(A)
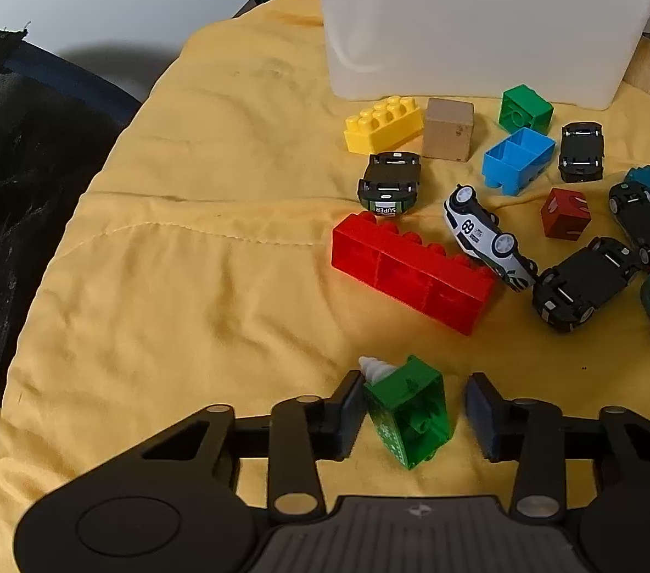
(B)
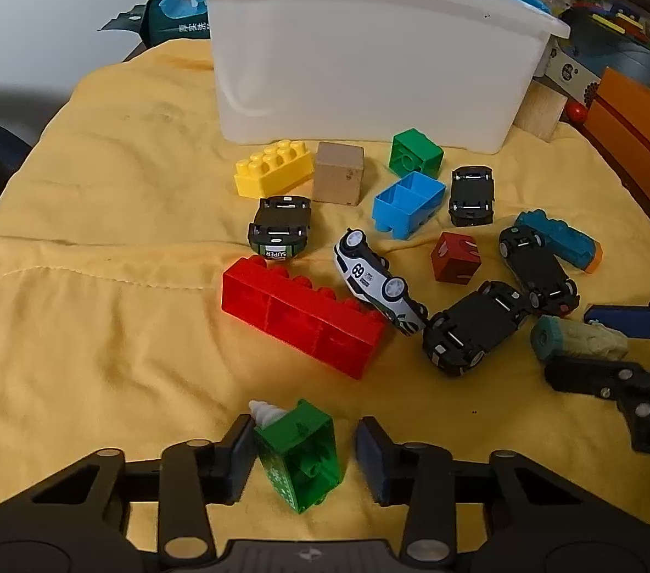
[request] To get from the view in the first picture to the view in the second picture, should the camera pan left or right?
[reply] right
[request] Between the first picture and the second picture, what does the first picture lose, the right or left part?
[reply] right
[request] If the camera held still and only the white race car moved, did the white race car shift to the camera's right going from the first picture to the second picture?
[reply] no
